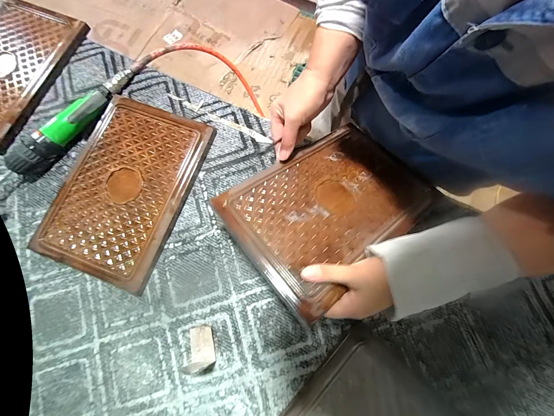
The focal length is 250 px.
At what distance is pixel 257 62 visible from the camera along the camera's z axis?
1.468 metres

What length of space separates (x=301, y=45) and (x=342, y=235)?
150.7 cm

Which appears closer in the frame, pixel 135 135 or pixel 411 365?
pixel 411 365

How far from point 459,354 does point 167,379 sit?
17.71 inches

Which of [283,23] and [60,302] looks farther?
[283,23]

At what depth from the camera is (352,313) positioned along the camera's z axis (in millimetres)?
282

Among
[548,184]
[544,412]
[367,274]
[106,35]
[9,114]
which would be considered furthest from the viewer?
[106,35]

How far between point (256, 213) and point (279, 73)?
4.476 ft

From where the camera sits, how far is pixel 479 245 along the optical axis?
9.92 inches

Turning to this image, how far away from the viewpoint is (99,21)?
1.626 metres

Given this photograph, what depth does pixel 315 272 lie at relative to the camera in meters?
0.291

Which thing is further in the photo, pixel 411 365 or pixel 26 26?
pixel 26 26

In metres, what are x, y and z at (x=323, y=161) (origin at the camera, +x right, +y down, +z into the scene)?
(0.078, -0.078, 0.410)

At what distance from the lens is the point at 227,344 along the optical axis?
0.387 metres

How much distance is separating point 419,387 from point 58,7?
2.660m

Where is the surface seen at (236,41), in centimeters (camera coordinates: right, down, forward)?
(-25.0, -101.7, 149.7)

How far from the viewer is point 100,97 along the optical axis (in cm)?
46.1

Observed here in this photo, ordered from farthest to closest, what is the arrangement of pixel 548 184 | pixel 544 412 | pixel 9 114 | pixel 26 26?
pixel 26 26 > pixel 9 114 > pixel 544 412 > pixel 548 184

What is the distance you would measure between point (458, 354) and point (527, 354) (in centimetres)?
10.7

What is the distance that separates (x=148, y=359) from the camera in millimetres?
386

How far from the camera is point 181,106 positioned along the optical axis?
482 mm

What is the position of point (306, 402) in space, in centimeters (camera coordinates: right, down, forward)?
(4.3, 27.8, 35.0)

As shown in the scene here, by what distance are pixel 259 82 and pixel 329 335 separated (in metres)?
1.422
